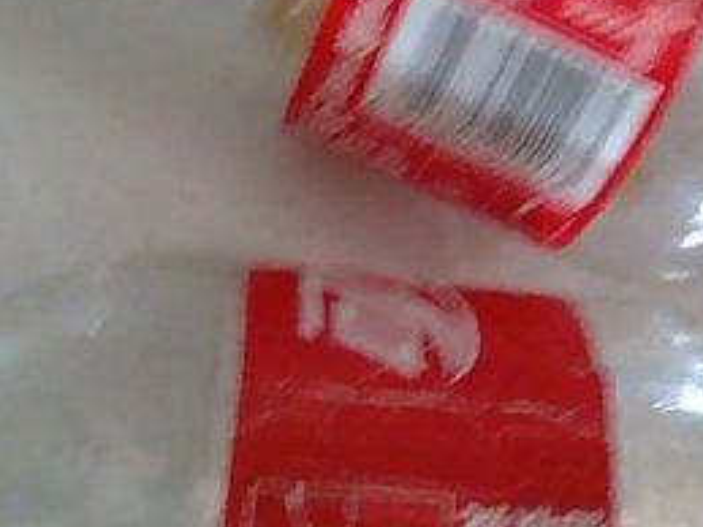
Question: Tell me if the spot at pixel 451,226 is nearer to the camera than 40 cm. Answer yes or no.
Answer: yes

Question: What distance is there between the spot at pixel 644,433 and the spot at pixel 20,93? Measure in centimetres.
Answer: around 11.5 cm

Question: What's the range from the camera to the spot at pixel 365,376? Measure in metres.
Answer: around 0.123 m

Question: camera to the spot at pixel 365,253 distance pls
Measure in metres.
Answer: around 0.184 m

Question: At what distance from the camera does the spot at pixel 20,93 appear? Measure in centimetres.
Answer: around 18.0 cm

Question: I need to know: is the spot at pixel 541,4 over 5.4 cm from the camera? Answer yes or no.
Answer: yes

